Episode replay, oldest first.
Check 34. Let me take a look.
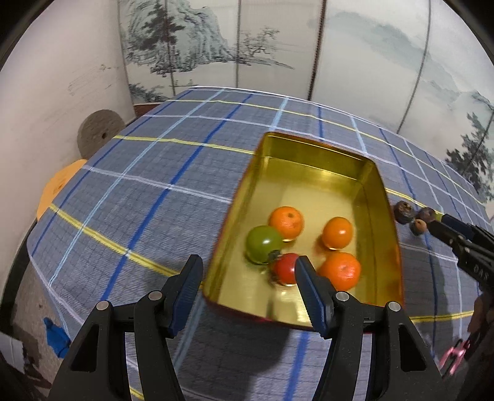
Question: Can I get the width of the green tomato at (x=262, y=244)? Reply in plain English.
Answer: The real width of the green tomato at (x=262, y=244) is roughly 0.040 metres.

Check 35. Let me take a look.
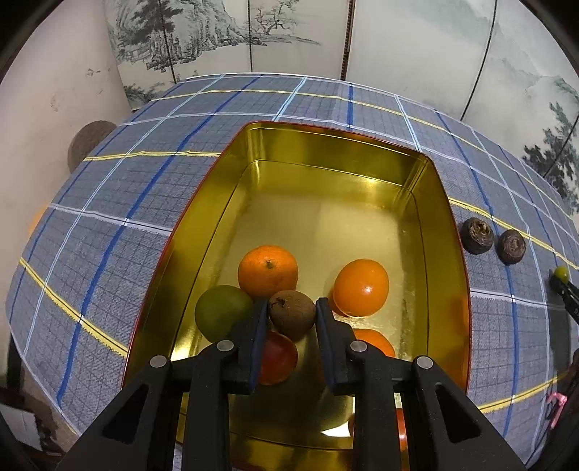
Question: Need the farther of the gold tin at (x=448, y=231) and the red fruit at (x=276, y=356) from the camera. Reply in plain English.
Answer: Of the gold tin at (x=448, y=231) and the red fruit at (x=276, y=356), the one with the larger depth is the gold tin.

